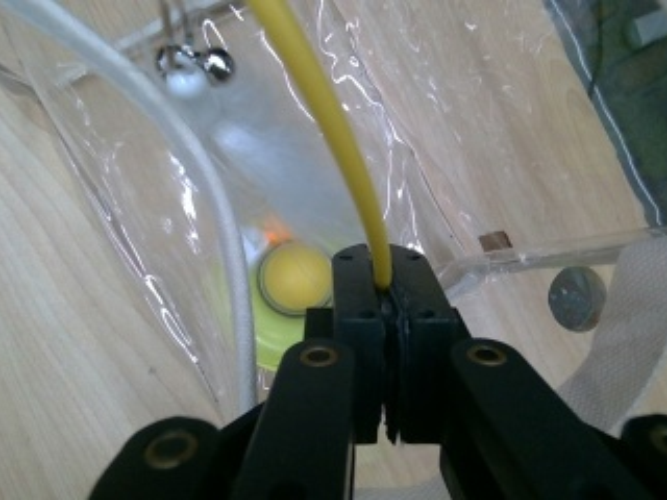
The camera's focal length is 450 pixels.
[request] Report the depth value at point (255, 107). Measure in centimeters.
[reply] approximately 29.4 cm
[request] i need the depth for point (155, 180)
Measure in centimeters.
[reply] approximately 27.9 cm
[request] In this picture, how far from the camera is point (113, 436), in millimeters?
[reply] approximately 263 mm
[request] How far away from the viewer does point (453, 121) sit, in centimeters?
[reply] approximately 31.9 cm
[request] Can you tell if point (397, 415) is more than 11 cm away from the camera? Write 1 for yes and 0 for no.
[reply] 0
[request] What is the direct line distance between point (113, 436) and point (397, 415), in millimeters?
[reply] approximately 242 mm
